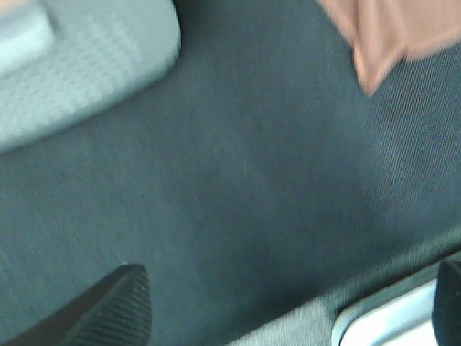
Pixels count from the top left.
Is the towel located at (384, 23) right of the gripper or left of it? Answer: right
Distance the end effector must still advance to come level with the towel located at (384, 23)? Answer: 11.1 inches from the fingertips.
